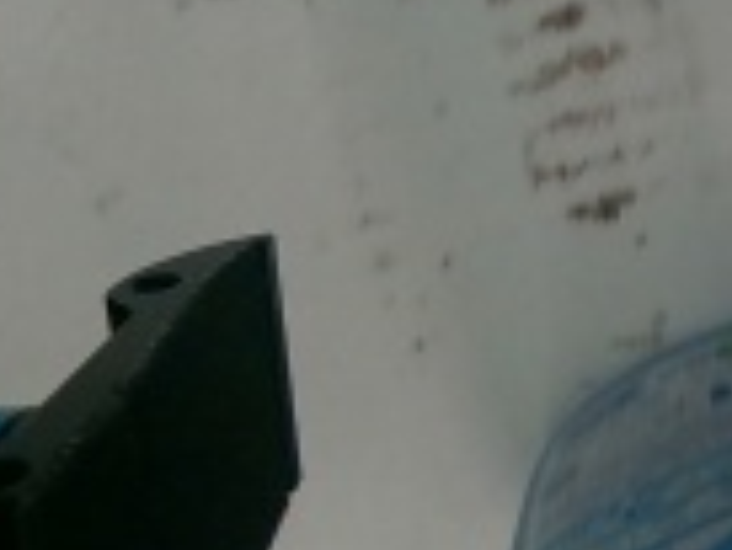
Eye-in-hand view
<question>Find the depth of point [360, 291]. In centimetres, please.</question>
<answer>About 29.0 centimetres</answer>
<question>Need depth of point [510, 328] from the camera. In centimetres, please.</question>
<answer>About 28.3 centimetres</answer>
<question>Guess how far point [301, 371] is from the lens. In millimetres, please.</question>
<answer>About 298 millimetres</answer>
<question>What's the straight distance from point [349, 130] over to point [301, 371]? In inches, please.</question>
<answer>About 2.4 inches</answer>
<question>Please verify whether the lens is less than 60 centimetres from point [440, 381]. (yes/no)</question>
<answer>Yes</answer>
